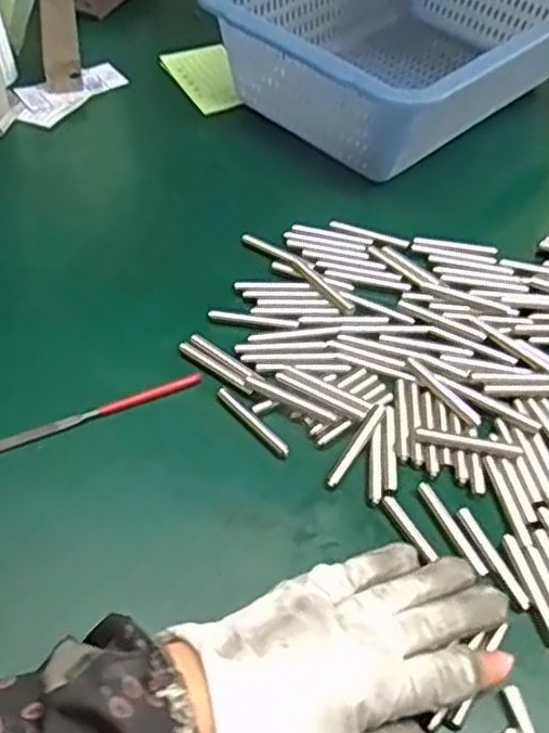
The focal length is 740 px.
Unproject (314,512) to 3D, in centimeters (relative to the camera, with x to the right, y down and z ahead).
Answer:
(2.1, 7.9, 39.7)

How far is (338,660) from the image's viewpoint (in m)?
0.301

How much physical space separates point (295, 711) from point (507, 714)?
4.34 inches

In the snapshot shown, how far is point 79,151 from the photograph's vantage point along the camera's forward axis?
62.7 centimetres

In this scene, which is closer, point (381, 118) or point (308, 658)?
point (308, 658)

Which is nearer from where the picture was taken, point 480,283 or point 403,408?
point 403,408

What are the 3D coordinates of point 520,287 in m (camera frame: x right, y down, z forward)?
(0.166, -0.052, 0.521)

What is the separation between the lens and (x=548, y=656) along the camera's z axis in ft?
1.179

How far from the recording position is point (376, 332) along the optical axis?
48.6cm

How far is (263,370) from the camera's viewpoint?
45.9cm

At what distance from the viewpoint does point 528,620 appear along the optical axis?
37.0 centimetres

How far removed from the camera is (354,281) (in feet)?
1.699

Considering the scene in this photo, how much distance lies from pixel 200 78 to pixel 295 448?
419 mm

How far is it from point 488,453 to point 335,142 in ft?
0.981

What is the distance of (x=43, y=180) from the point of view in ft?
1.984

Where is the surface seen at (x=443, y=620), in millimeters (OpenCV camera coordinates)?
(77, 116, 338)

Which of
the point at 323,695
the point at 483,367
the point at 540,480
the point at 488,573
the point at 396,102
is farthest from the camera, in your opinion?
the point at 396,102

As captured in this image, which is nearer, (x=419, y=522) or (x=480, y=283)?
(x=419, y=522)

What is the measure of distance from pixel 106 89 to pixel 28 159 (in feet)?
0.396

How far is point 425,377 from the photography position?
459mm

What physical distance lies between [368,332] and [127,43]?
454mm

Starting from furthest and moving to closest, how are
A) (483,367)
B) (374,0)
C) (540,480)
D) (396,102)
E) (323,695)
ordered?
(374,0)
(396,102)
(483,367)
(540,480)
(323,695)

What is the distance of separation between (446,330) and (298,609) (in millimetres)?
235
